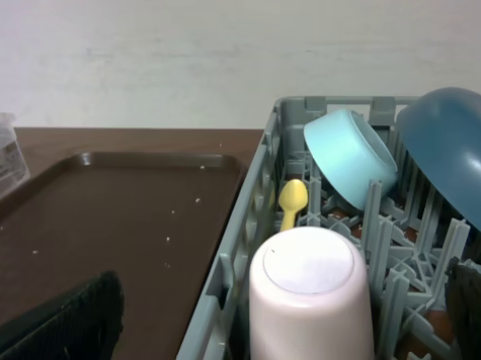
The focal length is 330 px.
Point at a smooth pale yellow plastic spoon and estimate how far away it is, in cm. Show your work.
Pixel: (293, 199)
Opposite edges: (279, 205), (306, 205)
Apparent span = 306 - 279 = 27 px
Real span ≈ 2.9 cm
Depth = focal length * real span / apparent span = 330 * 2.9 / 27 = 35.4 cm
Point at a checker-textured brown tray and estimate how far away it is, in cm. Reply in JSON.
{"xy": [122, 212], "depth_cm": 40.9}
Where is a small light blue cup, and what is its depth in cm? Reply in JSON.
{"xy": [346, 147], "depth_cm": 31.6}
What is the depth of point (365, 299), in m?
0.153
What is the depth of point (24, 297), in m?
0.300
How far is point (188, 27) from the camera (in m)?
0.549
